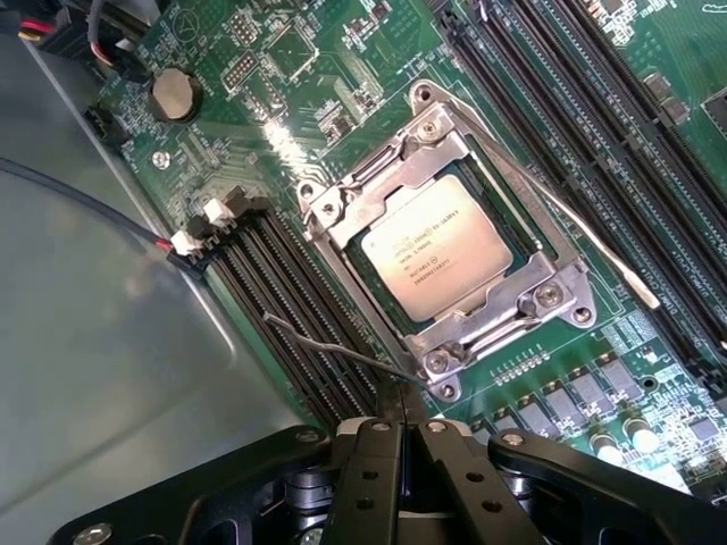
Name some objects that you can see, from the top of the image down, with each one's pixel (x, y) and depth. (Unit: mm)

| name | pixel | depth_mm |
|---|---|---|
| green motherboard | [293, 91] | 171 |
| black memory slot | [634, 95] | 136 |
| metal CPU socket bracket | [443, 130] | 151 |
| black memory slot | [546, 160] | 146 |
| black memory slot | [594, 167] | 142 |
| white cable connector | [217, 214] | 167 |
| black cable | [115, 217] | 175 |
| white cable connector | [183, 243] | 175 |
| silver CPU processor | [434, 276] | 159 |
| black memory slot | [245, 294] | 188 |
| black memory slot | [306, 305] | 179 |
| black memory slot | [285, 307] | 185 |

